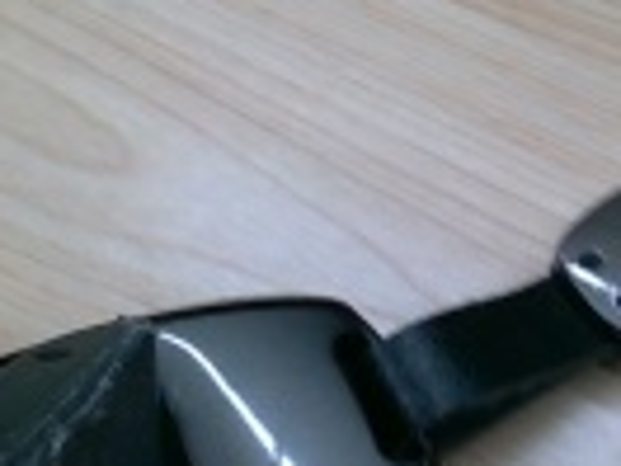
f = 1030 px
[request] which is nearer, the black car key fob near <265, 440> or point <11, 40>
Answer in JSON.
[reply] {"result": "black car key fob near <265, 440>"}
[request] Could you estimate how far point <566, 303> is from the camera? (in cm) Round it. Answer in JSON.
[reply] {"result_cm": 12}
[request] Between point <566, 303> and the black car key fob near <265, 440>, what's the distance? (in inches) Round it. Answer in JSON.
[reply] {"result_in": 2}
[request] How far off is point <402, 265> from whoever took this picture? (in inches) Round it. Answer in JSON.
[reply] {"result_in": 5}
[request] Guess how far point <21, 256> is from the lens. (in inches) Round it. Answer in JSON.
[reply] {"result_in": 5}
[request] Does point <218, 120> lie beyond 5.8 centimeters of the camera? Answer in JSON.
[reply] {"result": true}
